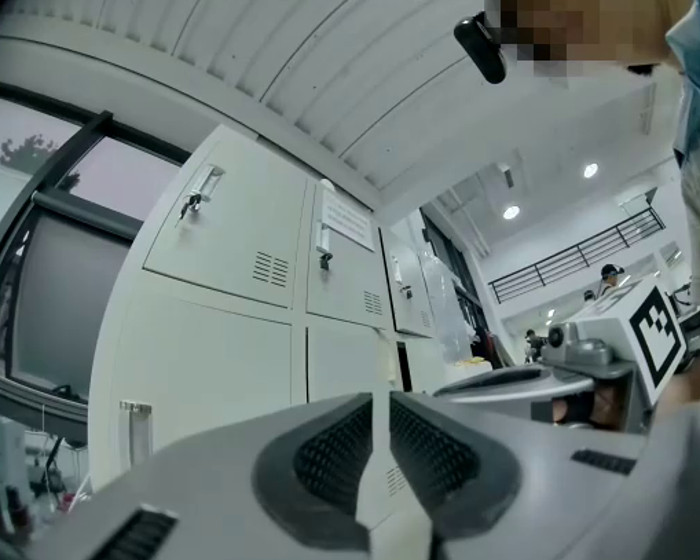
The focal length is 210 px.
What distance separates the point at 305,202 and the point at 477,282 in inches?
226.51

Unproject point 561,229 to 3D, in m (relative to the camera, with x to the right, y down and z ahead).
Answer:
(5.845, -1.600, 4.041)

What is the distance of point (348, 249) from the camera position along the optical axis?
59.5cm

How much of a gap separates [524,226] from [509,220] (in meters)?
0.691

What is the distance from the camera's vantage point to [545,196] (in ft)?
12.673

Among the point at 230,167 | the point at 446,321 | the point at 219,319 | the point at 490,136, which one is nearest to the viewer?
the point at 219,319

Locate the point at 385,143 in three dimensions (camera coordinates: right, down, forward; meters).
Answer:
(0.250, -1.062, 1.454)

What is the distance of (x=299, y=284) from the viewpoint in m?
0.432

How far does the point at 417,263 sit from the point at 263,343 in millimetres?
743

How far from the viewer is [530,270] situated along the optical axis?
4.571 meters

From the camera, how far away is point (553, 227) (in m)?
4.231

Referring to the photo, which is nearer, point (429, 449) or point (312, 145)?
point (429, 449)

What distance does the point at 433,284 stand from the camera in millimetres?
1030

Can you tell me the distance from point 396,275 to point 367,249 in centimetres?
13.3

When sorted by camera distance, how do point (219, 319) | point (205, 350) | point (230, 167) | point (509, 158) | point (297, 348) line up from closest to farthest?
point (205, 350) → point (219, 319) → point (297, 348) → point (230, 167) → point (509, 158)

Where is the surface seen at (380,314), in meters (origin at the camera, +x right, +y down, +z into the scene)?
(0.084, 0.096, 0.568)

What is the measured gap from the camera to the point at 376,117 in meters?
1.280

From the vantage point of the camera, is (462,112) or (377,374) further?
(462,112)

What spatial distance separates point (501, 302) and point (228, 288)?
6.505 metres

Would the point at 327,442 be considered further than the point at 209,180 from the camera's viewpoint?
No

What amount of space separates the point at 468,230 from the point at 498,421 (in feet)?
19.535

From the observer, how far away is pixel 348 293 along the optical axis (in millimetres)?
519

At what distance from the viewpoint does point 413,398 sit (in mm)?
89
